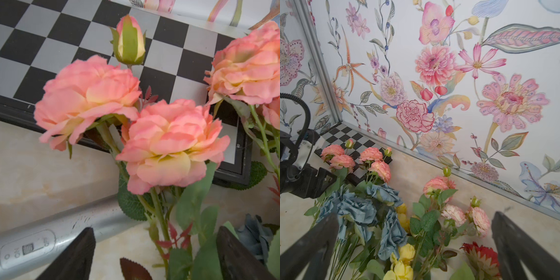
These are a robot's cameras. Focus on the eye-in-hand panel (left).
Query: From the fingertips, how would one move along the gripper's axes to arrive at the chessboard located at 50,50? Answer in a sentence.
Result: Move the gripper 10.9 cm left, 9.1 cm up and 13.0 cm forward.
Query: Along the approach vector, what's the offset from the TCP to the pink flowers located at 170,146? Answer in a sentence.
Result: It's 1.9 cm.
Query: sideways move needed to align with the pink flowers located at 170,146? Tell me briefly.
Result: About 0.8 cm right, I think.
